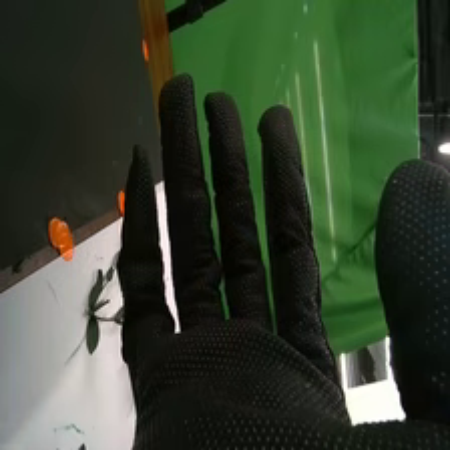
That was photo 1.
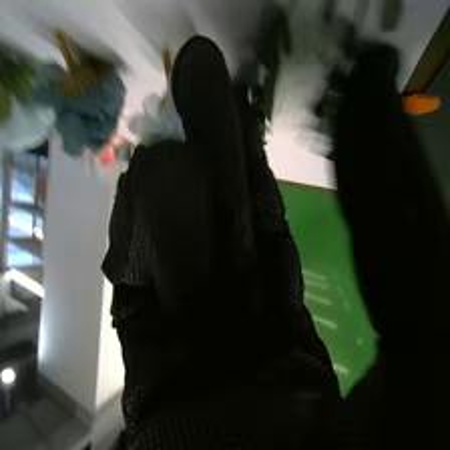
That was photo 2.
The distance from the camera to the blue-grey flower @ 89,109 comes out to 122mm.
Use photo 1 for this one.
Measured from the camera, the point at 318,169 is 1302mm away.
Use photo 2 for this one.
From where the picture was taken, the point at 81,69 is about 126mm away.
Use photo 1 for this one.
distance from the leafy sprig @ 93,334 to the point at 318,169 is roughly 1300mm
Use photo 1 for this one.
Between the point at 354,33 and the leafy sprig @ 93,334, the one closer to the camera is the leafy sprig @ 93,334.
